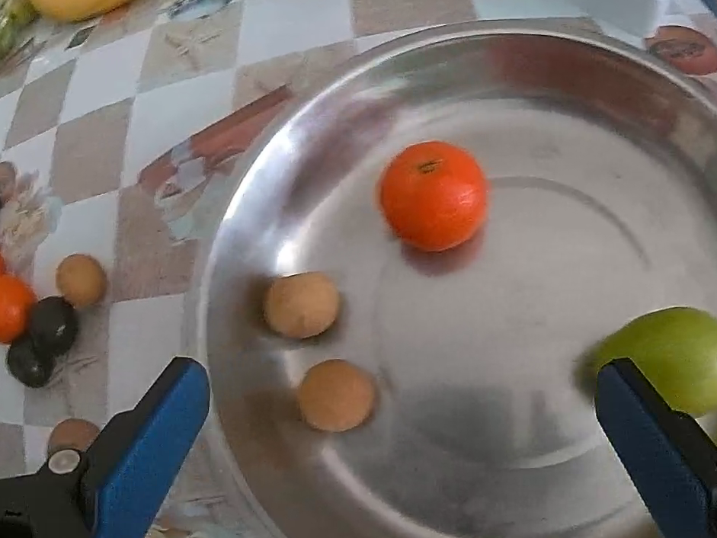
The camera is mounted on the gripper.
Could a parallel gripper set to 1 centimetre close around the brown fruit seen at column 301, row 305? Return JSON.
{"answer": false}

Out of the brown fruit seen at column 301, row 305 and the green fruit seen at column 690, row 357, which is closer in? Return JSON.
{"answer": "green fruit"}

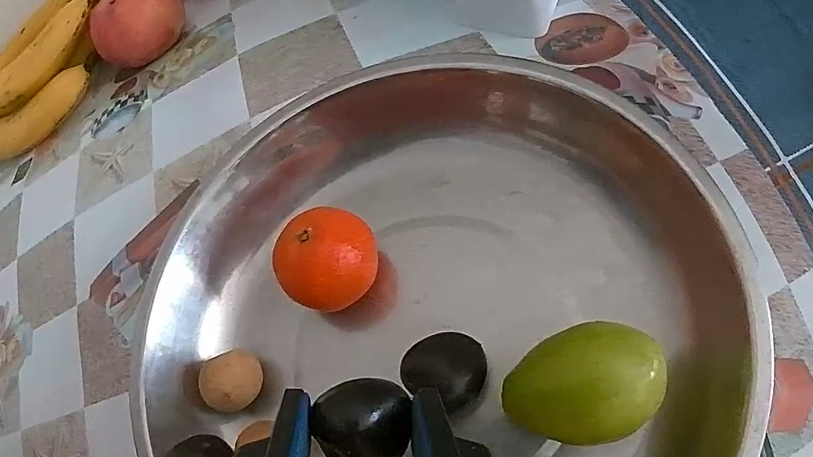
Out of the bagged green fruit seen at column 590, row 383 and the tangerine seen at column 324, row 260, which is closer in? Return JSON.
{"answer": "bagged green fruit"}

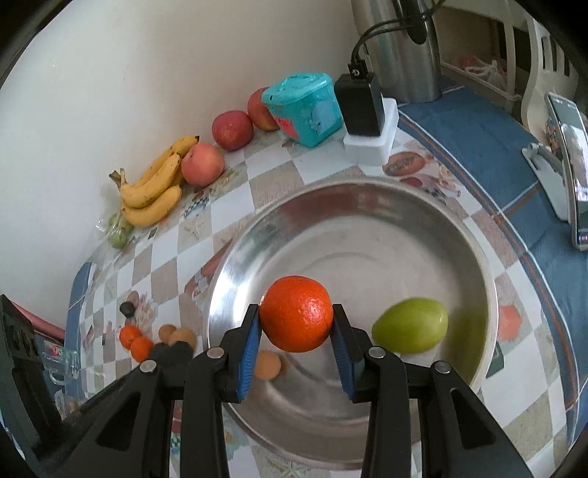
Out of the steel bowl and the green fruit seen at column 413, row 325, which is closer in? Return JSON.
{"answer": "green fruit"}

